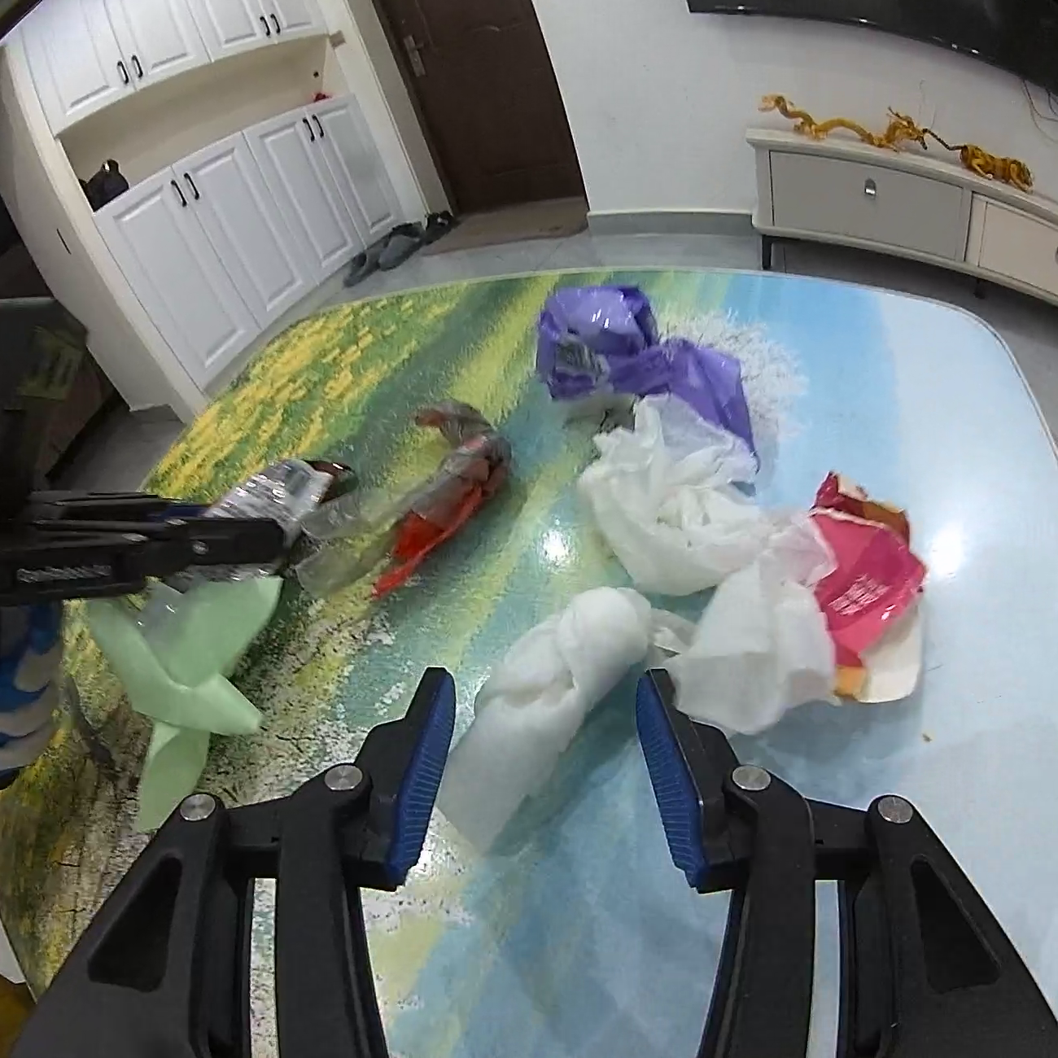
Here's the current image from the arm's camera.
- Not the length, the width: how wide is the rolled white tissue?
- About 2.5cm.
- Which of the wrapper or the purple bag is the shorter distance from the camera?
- The purple bag is closer to the camera.
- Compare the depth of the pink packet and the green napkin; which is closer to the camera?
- Should be the pink packet.
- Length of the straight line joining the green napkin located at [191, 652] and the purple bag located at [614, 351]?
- It's about 17.8cm.
